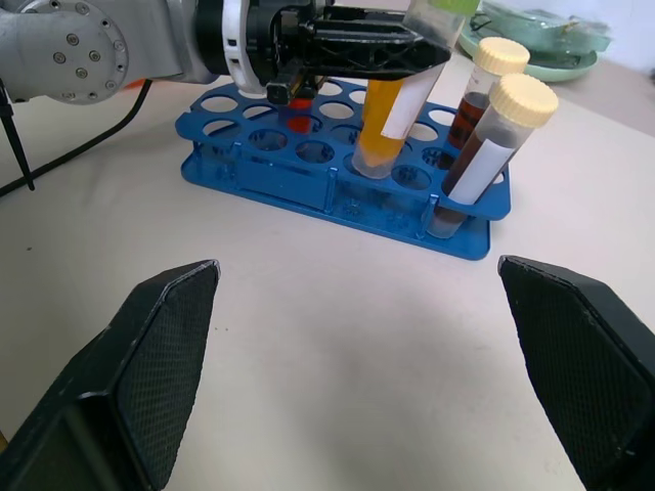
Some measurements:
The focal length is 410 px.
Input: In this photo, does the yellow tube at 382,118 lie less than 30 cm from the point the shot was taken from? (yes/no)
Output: yes
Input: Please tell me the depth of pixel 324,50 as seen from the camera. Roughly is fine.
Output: 21 cm
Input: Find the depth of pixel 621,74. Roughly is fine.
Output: 57 cm
